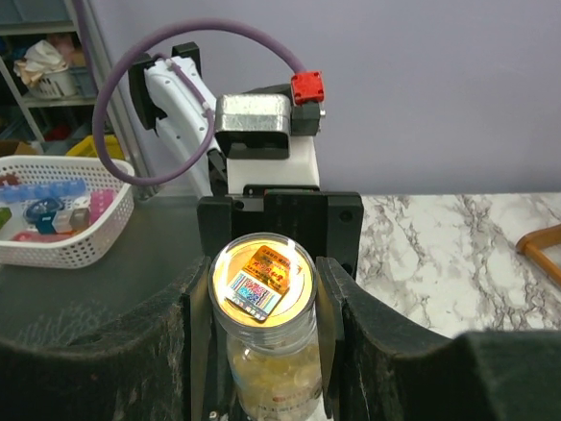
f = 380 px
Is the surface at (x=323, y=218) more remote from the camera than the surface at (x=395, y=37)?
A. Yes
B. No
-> B. No
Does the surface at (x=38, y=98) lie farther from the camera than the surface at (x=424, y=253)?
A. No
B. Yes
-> B. Yes
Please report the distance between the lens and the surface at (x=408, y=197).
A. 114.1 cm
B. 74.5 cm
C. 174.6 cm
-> B. 74.5 cm
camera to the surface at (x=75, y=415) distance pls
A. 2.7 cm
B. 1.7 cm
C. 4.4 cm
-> C. 4.4 cm
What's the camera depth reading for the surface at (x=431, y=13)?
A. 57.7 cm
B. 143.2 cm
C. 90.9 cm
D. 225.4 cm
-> A. 57.7 cm
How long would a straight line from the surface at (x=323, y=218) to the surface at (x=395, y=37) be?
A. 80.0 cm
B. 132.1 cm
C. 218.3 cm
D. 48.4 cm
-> D. 48.4 cm
